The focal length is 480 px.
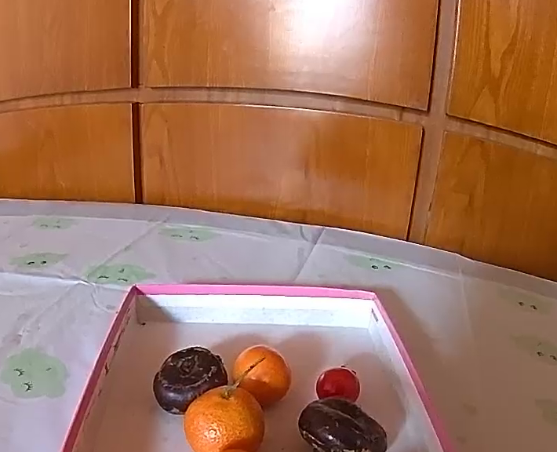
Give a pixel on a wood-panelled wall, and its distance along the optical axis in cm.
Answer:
(287, 63), 57.1 cm

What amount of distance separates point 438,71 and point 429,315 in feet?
0.999

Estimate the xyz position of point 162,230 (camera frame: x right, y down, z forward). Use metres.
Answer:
(-0.131, 0.002, 0.542)

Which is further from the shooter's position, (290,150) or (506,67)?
(290,150)

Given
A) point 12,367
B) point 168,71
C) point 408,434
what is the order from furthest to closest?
point 168,71, point 12,367, point 408,434

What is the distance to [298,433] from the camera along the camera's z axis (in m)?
0.248

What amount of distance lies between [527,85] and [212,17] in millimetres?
380

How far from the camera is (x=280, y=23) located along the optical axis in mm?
558

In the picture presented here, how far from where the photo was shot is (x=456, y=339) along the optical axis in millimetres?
373

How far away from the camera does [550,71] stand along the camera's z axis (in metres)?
0.493

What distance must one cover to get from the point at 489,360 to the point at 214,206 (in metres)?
0.415

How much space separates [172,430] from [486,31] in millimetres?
529

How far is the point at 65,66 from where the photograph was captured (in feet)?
2.076

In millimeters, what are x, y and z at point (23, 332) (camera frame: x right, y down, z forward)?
(-200, 73, 334)

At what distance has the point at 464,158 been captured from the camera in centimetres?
55.5

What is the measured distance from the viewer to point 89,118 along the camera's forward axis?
0.652 meters

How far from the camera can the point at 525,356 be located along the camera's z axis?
36.5 centimetres

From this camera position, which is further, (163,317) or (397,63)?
(397,63)
